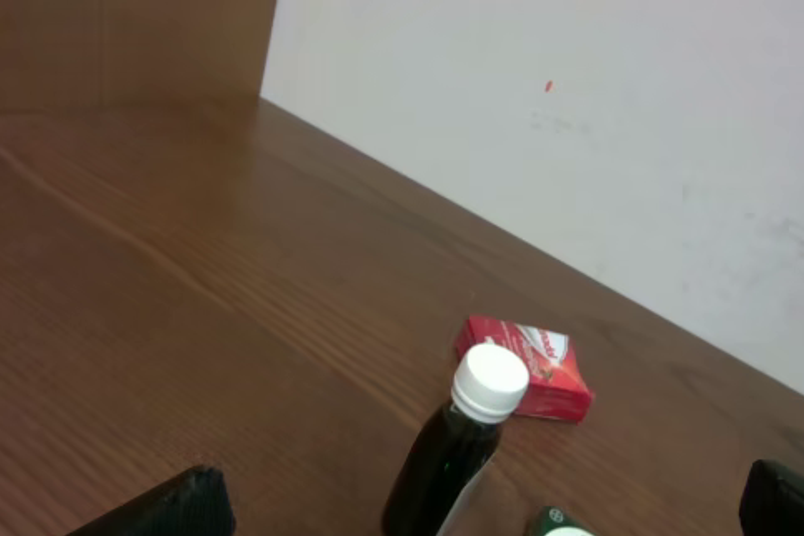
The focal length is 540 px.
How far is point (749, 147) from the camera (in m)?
0.524
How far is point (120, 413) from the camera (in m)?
0.271
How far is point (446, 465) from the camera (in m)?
0.235
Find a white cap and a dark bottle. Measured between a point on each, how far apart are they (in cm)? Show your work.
White cap: at (490, 385), depth ≈ 21.7 cm
Dark bottle: at (456, 443), depth ≈ 22.9 cm
Gap across the image ≈ 3.0 cm
Depth gap = 22.9 - 21.7 = 1.2 cm
Distance = sqrt(gap across the image^2 + depth gap^2) = sqrt(3.0^2 + 1.2^2) = 3.2 cm
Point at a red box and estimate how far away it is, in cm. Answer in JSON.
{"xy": [560, 397], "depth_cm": 37.6}
